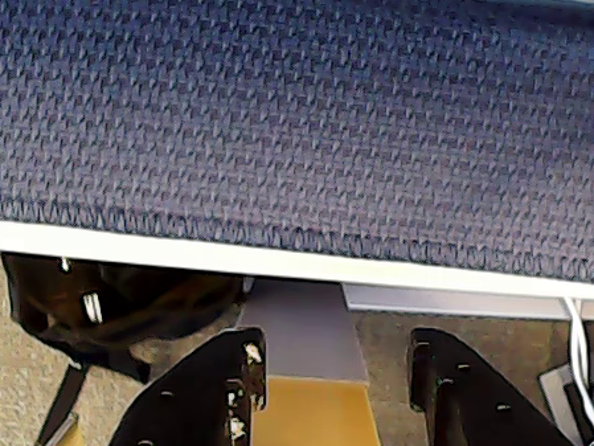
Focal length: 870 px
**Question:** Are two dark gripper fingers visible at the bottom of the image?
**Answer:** Yes, two are visible.

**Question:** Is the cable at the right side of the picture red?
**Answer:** No, it is white.

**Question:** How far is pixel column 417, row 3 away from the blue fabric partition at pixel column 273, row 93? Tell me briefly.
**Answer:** About 5.0 centimetres.

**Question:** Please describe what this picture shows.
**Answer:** The picture shows two dark gripper fingers before a woven blue-grey surface with a white edge, below which are a black bag-like item, a grey and yellow surface, a white cable and a beige floor.

